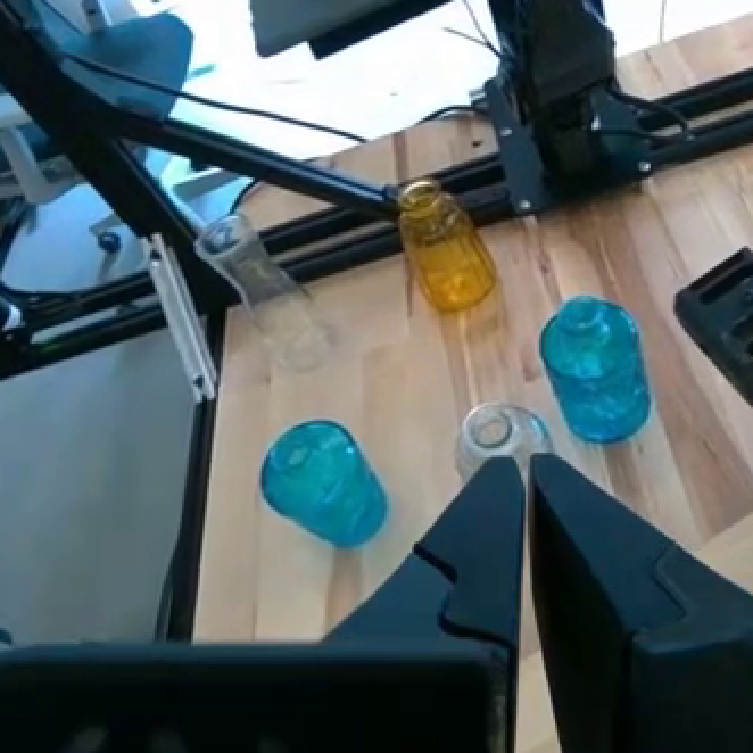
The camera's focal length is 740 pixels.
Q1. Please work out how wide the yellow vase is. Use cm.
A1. 6 cm.

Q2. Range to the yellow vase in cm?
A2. 59 cm.

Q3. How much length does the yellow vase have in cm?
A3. 11 cm.

